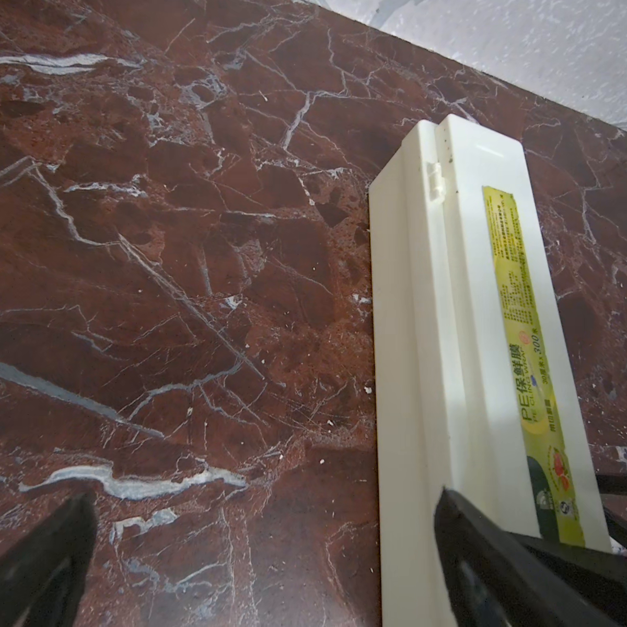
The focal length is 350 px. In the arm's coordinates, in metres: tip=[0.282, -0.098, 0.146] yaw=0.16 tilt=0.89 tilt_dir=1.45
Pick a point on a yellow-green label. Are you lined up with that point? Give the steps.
Yellow-green label: pixel (527, 349)
Spot straight below the gripper: (189, 482)
Offset right in the image ~ 0.189 m
Offset up in the image ~ 0.072 m
Image right, in the arm's axes = (cos(yaw), sin(yaw)) = (cos(0.16), sin(0.16)) = (0.987, 0.159)
Image up, in the arm's axes = (-sin(yaw), cos(yaw)) = (-0.159, 0.987)
Move = offset right * image right + offset up * image up = 0.189 * (0.987, 0.159) + 0.072 * (-0.159, 0.987) = (0.175, 0.101) m
Goal = tip + move = (0.282, -0.098) + (0.175, 0.101) = (0.457, 0.003) m
Length of the move = sqrt(0.175**2 + 0.101**2) = 0.202 m
Lined up (within 0.02 m)? 0.202 >= 0.02, so no
